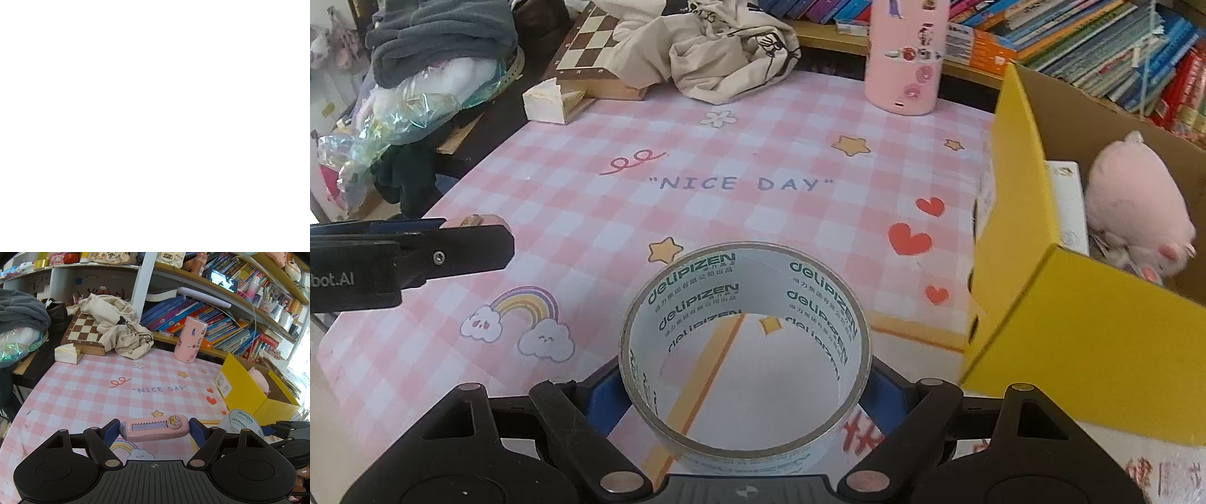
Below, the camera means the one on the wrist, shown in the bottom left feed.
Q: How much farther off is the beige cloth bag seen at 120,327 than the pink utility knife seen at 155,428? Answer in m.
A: 0.269
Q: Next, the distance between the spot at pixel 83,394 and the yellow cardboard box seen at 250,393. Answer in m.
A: 0.388
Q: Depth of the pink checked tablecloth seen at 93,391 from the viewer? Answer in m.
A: 0.302
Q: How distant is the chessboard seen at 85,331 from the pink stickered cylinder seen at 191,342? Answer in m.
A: 0.352
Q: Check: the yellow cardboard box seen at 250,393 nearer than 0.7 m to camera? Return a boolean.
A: true
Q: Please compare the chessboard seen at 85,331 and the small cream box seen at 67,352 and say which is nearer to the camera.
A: small cream box
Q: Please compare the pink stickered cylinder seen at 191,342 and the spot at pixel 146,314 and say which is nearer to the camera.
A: pink stickered cylinder seen at 191,342
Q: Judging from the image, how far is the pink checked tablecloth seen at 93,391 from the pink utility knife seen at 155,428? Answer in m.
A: 0.218
